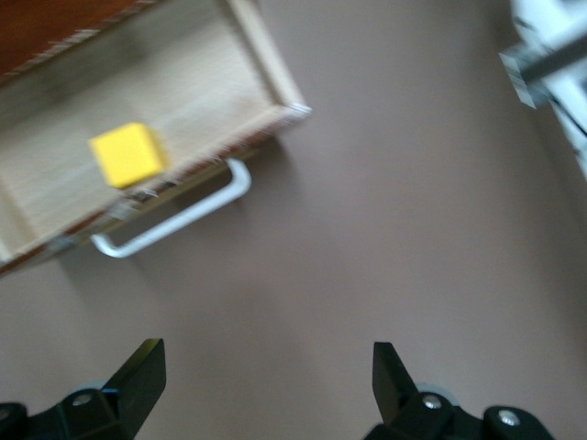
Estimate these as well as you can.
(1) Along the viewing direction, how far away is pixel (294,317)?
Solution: 522 millimetres
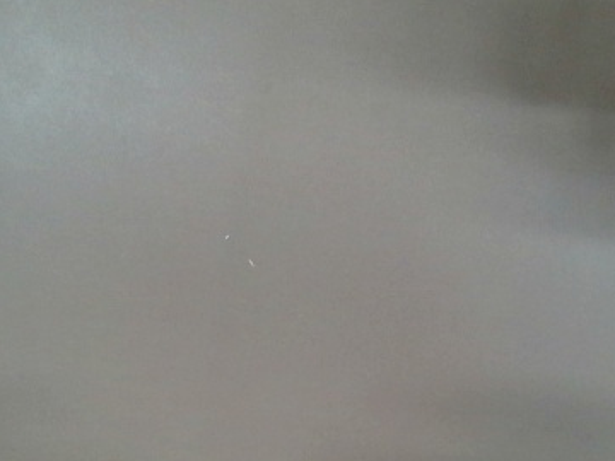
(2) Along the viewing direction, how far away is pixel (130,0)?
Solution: 552 millimetres
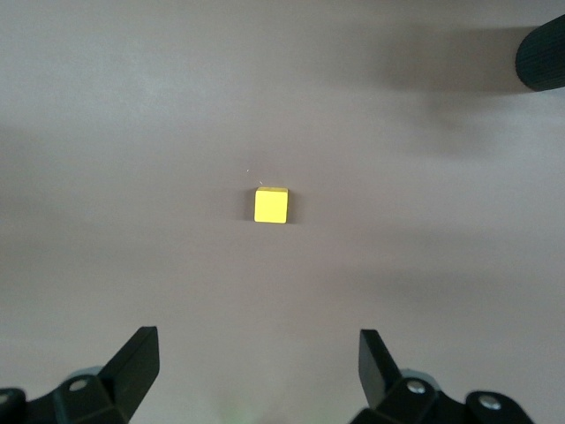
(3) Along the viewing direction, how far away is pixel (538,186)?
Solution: 566 millimetres
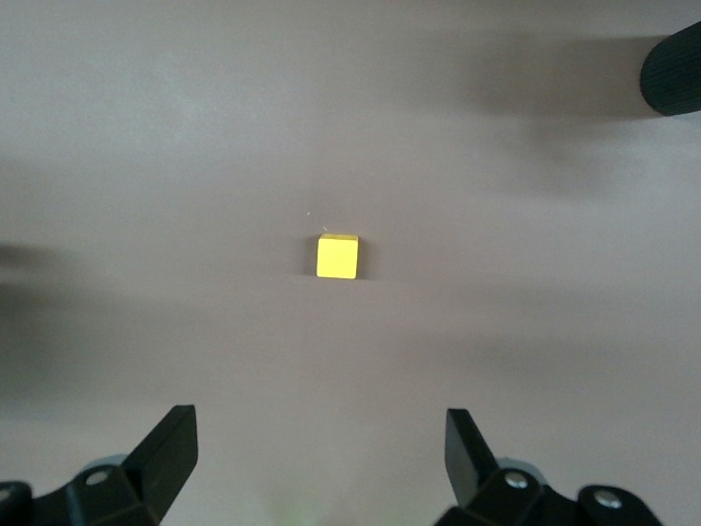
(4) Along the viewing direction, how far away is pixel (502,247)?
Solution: 576 millimetres
